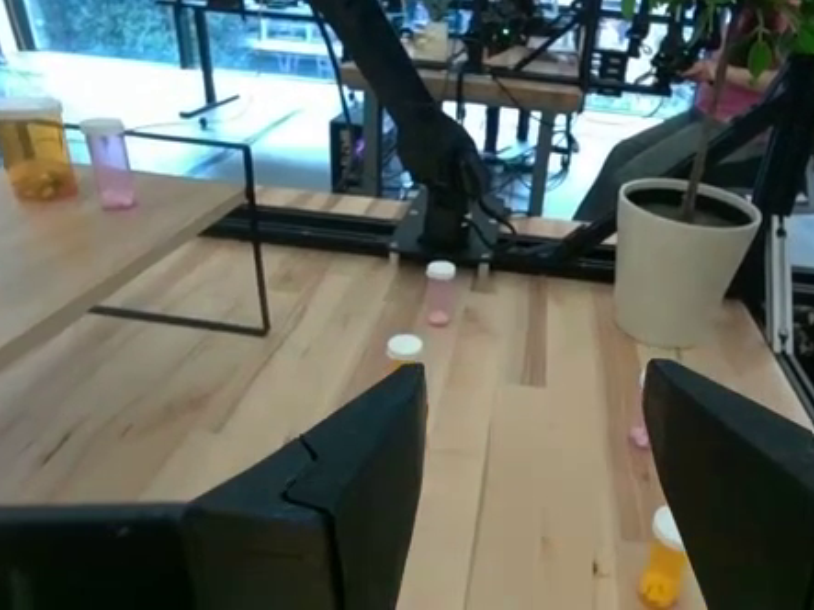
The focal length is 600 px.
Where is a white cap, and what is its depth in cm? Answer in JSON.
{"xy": [440, 271], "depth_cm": 57.4}
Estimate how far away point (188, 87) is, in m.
4.124
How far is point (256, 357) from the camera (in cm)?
52.7
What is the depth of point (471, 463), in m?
0.438
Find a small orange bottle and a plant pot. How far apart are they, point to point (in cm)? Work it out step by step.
Small orange bottle: pixel (664, 563), depth ≈ 33.5 cm
Plant pot: pixel (680, 258), depth ≈ 54.3 cm
Difference in the image plane ≈ 19.8 cm
Depth difference = 54.3 - 33.5 = 20.8 cm
Straight-line distance = √(difference in the image plane² + depth difference²) = √(19.8² + 20.8²) = 28.7 cm
